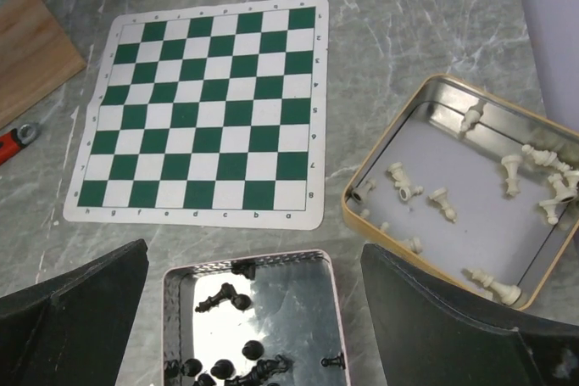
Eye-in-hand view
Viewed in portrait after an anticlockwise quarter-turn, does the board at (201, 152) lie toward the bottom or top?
bottom
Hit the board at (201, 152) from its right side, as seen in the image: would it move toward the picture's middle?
no
